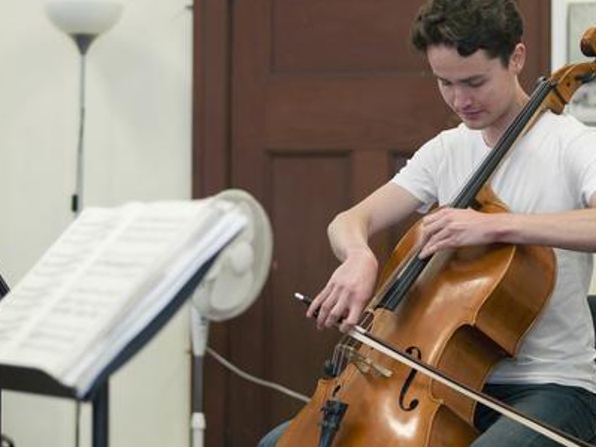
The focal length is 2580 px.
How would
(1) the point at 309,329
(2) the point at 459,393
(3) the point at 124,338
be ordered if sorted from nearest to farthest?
(3) the point at 124,338 < (2) the point at 459,393 < (1) the point at 309,329

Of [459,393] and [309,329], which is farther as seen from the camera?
[309,329]

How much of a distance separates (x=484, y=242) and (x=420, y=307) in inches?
7.2

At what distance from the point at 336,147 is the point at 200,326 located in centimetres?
97

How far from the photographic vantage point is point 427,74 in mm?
7929

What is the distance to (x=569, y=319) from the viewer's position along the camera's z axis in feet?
15.7

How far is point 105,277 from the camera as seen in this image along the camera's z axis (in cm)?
321

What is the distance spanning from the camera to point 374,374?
4377 mm

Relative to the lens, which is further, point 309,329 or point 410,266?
point 309,329

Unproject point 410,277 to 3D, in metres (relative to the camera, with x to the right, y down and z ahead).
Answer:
(0.20, 0.10, 4.57)

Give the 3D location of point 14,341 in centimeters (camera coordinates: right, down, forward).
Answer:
(-35, 15, 319)

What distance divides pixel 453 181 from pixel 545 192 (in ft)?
1.41

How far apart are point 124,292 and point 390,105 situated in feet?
16.1

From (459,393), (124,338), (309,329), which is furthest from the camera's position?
(309,329)

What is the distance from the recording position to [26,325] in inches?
127

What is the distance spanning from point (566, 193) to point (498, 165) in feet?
0.64

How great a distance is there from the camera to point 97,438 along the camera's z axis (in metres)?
3.42

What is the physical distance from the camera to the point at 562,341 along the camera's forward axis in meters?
4.77

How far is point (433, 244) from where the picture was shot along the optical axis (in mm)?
4478

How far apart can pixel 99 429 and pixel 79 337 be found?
43cm

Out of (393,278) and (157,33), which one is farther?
(157,33)

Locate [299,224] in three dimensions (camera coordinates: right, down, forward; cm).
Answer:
(0, 0, 805)

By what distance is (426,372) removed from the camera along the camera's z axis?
4116 mm
